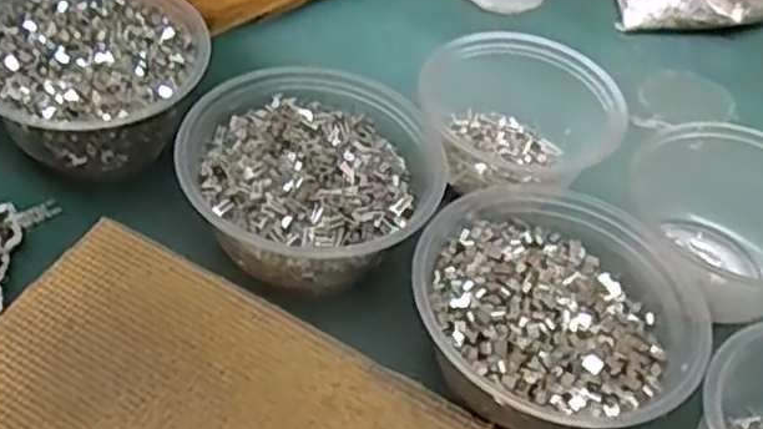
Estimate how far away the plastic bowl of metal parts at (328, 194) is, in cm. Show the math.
Opposite edges: (175, 173), (448, 173)
Physical size: about 14.9 cm
Size in the image = 448 - 175 = 273 px
Focal length: about 860 px
Distance from the camera = focal length * physical size / size in the image = 860 * 14.9 / 273 = 46.9 cm
